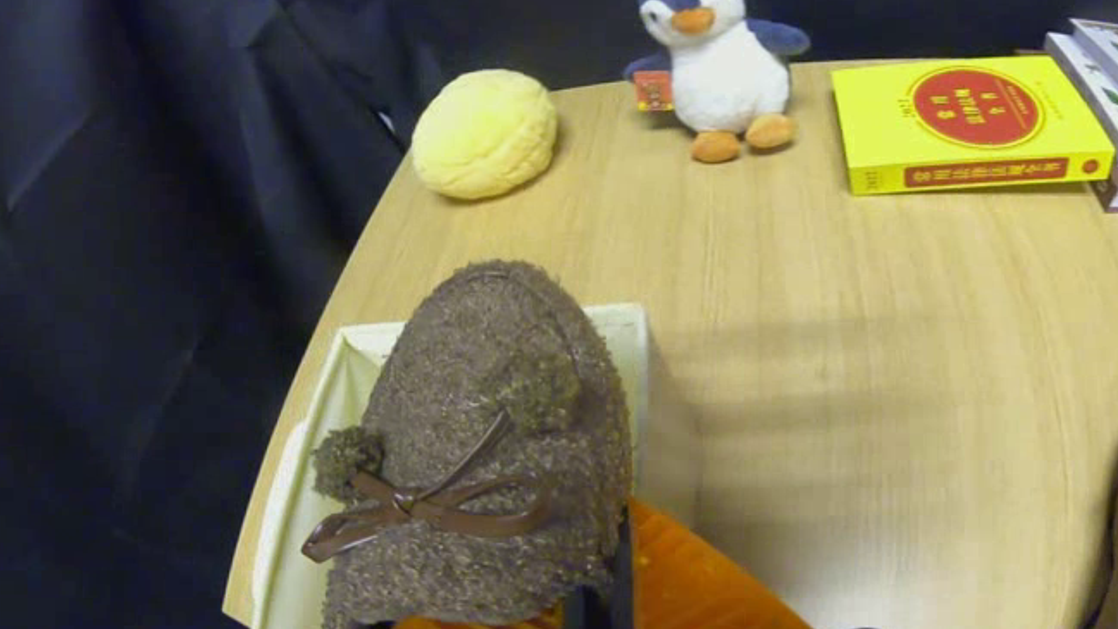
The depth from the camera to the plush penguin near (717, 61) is 0.50 m.
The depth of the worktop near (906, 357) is 0.37 m.
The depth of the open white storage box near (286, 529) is 0.24 m.
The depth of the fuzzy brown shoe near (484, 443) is 0.12 m.
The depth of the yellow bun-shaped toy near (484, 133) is 0.54 m.
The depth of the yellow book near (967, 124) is 0.43 m.
